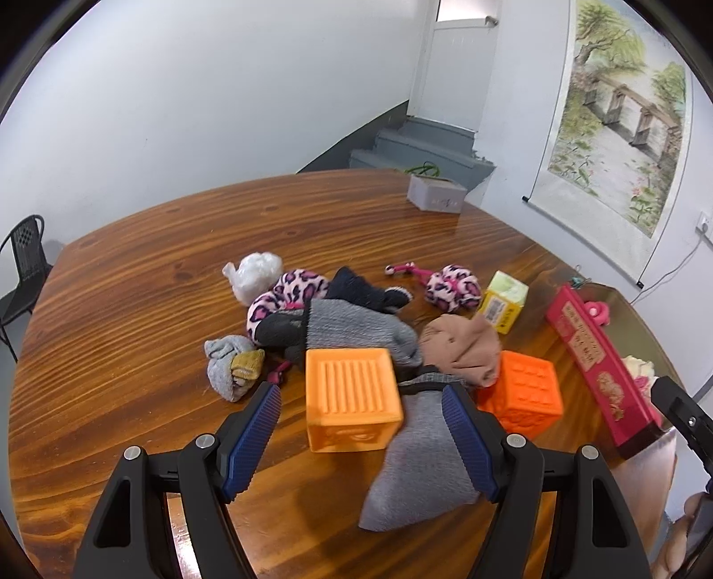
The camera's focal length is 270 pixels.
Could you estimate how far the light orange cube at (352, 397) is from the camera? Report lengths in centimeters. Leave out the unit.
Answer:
15.2
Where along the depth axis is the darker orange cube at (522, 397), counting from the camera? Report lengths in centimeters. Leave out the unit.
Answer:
16.3
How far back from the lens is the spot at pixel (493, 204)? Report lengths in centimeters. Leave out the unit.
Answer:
140.0
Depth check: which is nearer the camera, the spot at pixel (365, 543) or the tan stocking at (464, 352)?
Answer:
spot at pixel (365, 543)
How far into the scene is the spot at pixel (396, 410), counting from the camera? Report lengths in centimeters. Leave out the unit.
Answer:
14.8
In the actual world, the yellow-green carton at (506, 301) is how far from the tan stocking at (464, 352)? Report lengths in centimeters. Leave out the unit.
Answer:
11.8
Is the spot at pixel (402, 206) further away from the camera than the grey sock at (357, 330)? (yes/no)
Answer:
Yes
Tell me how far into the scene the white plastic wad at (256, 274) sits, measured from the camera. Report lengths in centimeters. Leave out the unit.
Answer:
25.5
